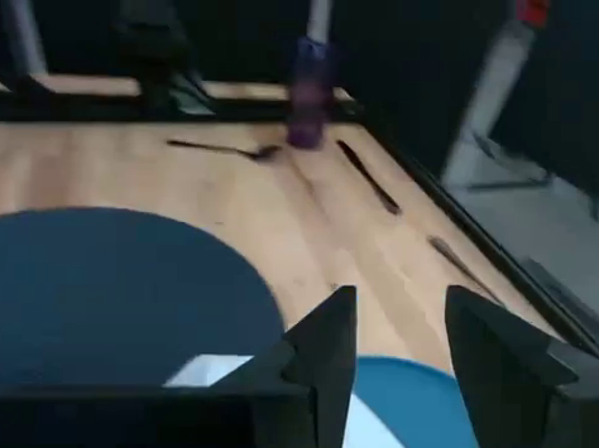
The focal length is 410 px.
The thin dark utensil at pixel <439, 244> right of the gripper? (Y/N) Y.
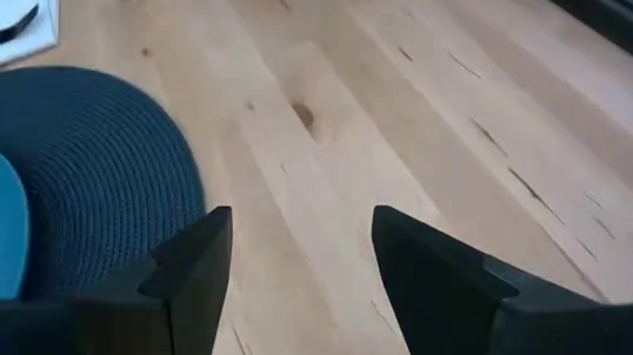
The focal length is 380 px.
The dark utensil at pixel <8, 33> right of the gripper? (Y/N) N.
